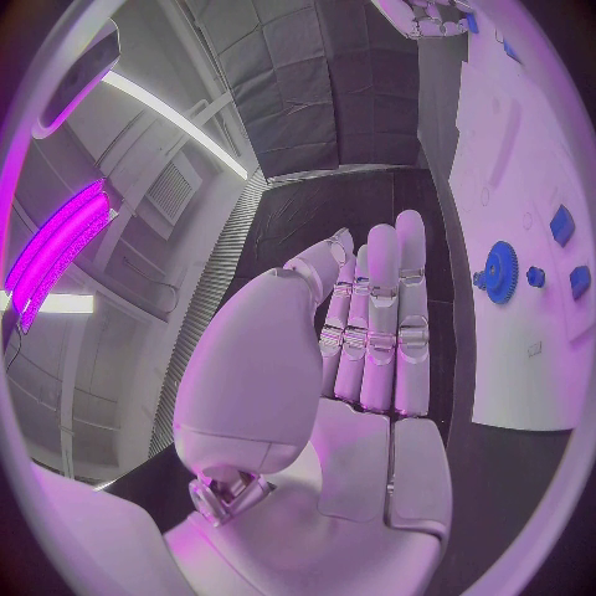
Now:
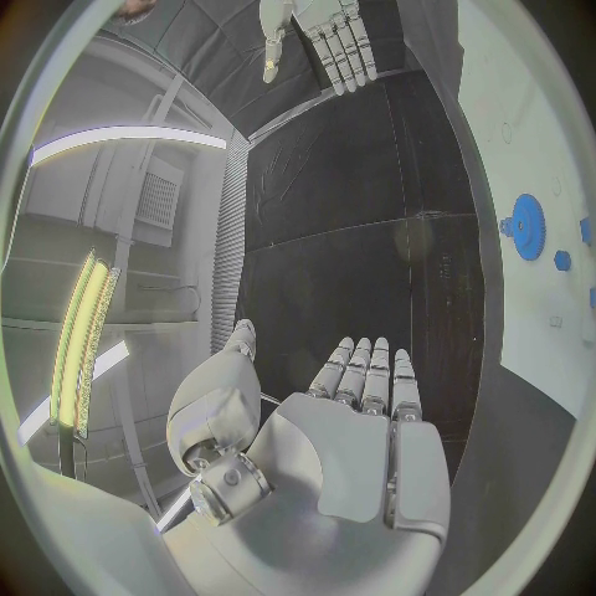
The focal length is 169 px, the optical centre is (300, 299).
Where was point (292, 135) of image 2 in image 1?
[305, 192]
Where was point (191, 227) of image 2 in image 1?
[192, 234]
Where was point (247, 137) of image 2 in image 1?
[267, 178]
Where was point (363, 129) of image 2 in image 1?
[366, 207]
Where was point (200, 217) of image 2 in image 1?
[202, 229]
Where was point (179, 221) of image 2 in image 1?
[183, 222]
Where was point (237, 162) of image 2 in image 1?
[251, 196]
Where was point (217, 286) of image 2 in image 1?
[198, 297]
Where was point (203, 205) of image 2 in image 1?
[208, 219]
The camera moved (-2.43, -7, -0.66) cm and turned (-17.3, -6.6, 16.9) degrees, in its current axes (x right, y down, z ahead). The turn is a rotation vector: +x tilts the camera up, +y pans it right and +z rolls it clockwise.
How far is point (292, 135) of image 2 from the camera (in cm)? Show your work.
Match in image 1: (305, 192)
Lens distortion: too large to triangulate
Depth by eye ≈ 92.0 cm
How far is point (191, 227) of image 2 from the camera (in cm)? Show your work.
Match in image 1: (192, 234)
Lens distortion: too large to triangulate
Depth by eye ≈ 149.4 cm
